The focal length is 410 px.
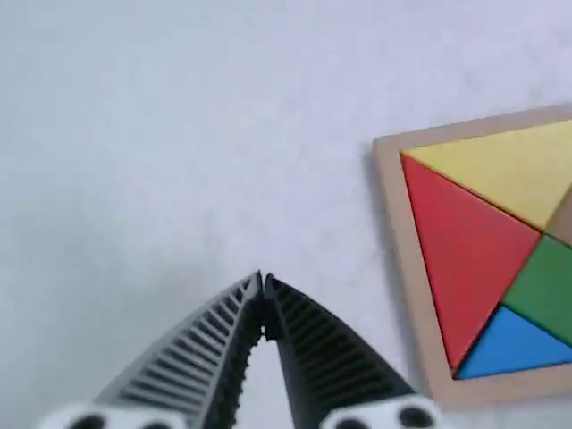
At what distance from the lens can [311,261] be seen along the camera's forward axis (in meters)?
0.178

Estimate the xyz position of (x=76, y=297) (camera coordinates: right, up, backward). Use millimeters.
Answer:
(-93, -41, -190)

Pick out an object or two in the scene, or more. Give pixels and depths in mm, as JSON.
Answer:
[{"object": "wooden tray", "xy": [404, 224], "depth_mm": 168}]

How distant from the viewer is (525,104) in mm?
185

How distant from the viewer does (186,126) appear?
203 mm

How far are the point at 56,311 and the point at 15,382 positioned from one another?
1.41 inches

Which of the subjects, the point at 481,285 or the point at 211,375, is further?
the point at 481,285

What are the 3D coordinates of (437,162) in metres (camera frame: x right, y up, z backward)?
(0.069, 0.020, -0.174)

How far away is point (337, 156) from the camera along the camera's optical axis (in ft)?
0.618

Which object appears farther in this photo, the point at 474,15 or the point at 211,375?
the point at 474,15

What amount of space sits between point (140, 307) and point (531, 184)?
17.6cm

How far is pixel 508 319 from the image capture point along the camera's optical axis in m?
0.154

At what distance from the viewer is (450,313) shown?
0.517 ft

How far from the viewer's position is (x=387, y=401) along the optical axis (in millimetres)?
82

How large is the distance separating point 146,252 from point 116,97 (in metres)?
0.084

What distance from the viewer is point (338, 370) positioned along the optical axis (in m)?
0.093

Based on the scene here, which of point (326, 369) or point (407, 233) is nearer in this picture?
point (326, 369)

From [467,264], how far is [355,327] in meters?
0.051
